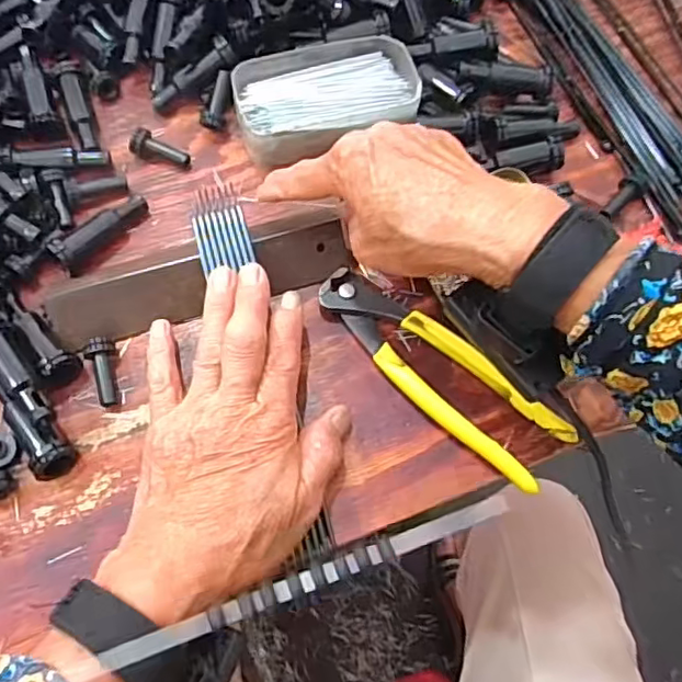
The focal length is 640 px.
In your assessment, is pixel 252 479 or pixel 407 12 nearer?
pixel 252 479

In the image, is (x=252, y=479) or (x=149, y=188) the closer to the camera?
(x=252, y=479)

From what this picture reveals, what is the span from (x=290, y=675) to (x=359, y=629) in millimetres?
121

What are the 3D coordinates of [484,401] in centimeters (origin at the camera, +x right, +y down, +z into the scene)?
(8.4, 3.6, 37.7)

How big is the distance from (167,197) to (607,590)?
0.447 meters

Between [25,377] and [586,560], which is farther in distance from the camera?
[586,560]

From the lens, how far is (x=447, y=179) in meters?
0.300

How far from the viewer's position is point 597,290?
0.269 meters

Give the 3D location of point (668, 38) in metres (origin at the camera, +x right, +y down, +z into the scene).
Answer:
(0.249, -0.230, 0.488)

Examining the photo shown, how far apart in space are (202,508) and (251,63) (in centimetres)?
28.7

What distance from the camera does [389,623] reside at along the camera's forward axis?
39.04 inches

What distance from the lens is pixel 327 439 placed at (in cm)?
33.8

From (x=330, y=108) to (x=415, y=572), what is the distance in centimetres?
79.9

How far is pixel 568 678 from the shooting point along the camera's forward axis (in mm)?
477

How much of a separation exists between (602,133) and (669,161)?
1.94 inches

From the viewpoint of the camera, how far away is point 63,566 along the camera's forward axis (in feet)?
1.080

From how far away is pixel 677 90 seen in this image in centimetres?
47.0

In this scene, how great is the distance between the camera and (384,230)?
31.0 centimetres

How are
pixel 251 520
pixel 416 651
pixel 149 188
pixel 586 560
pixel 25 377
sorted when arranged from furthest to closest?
pixel 416 651
pixel 586 560
pixel 149 188
pixel 25 377
pixel 251 520

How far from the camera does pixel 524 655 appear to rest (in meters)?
0.493

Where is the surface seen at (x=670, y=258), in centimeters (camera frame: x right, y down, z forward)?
(14.1, -3.5, 27.5)

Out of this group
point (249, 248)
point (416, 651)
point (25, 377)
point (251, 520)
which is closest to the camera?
point (251, 520)

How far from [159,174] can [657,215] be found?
333 mm
